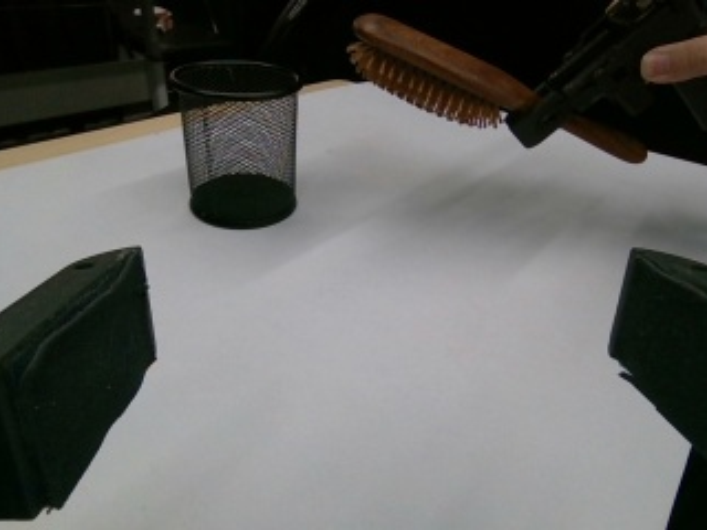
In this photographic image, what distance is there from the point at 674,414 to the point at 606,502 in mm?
152

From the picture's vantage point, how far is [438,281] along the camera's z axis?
32.2 cm

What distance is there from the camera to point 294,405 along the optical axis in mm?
230

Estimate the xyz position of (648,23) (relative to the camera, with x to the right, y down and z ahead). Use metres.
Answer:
(0.182, -0.149, 0.294)

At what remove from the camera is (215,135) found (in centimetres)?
31.2

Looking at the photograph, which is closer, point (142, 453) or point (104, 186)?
point (142, 453)

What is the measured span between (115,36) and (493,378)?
221.9 centimetres

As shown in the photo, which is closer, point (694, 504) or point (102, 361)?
point (102, 361)

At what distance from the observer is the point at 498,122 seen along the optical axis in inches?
13.68

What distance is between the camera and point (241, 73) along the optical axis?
0.35m

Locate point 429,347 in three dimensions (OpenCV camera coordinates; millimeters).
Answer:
(43, 46, 269)

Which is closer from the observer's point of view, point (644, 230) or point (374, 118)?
point (644, 230)

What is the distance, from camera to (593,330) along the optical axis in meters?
0.29

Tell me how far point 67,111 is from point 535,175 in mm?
1699

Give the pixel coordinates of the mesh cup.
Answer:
(239, 144)

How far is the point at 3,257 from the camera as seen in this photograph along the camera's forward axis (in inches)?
11.96

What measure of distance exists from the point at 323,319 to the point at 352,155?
25.0cm

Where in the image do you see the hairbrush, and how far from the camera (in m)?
(436, 78), 0.329 m

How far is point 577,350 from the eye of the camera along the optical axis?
0.911 ft
